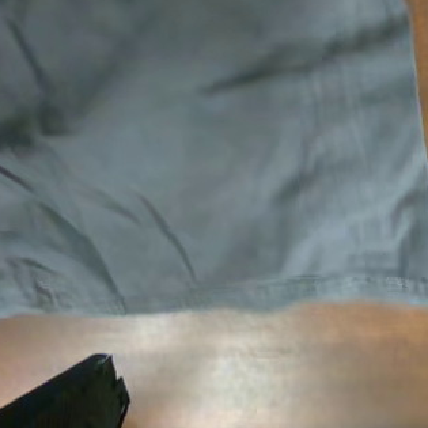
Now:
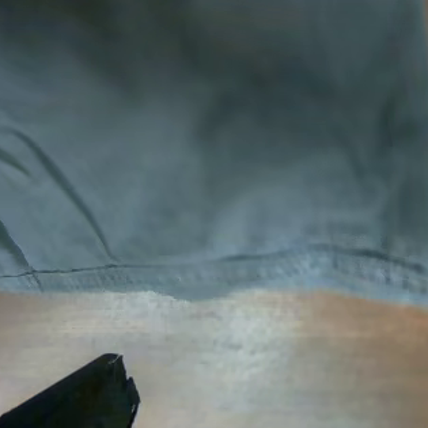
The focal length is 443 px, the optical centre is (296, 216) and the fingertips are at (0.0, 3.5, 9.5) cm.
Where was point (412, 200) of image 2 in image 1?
[419, 235]
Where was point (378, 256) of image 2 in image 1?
[397, 273]
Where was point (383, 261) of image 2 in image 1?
[401, 276]
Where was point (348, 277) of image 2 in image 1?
[377, 288]
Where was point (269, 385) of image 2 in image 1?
[311, 381]
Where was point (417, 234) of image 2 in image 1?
[422, 257]
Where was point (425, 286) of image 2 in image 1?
out of view
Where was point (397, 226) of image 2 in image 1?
[409, 253]
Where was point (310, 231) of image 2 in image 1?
[352, 259]
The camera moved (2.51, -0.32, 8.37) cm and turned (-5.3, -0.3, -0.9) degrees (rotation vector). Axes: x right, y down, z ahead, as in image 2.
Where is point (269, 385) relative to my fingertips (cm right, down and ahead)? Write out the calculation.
Match in image 1: (311, 381)
Lens distortion: small
With the camera's turn undone = (311, 381) rotated by (5.3, 0.3, 0.9) degrees = (311, 336)
Parallax in y = 336 - 385 = -49 px
Pixels from centre = 336 - 216 = 120 px
Depth = (focal length × move down - pixels from centre × move ahead) / parallax = (443 × (-0.32) - 120 × 8.37) / (-49) = (-141.76 - 1004.4) / (-49) = -1146.16 / (-49) = 23.4 cm
Right of the camera = (x - centre x) × depth / focal length = (269 - 296) × 23.4 / 443 = -1.4 cm
Down from the camera = (y - centre y) × depth / focal length = (385 - 216) × 23.4 / 443 = 8.9 cm
Offset = (right, down, depth) - fingertips = (-1.4, 8.9, 23.4) - (0.0, 3.5, 9.5) = (-1.4, 5.4, 13.9) cm
Between the fingers? no
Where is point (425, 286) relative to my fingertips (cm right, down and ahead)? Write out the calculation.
Match in image 1: out of view, so can't triangulate
Depth ≈ 16.0 cm
Right of the camera = (x - centre x) × depth / focal length = (425 - 296) × 16.0 / 443 = 4.7 cm
Down from the camera = (y - centre y) × depth / focal length = (286 - 216) × 16.0 / 443 = 2.5 cm
Offset = (right, down, depth) - fingertips = (4.7, 2.5, 16.0) - (0.0, 3.5, 9.5) = (4.7, -1.0, 6.5) cm
Between the fingers? no
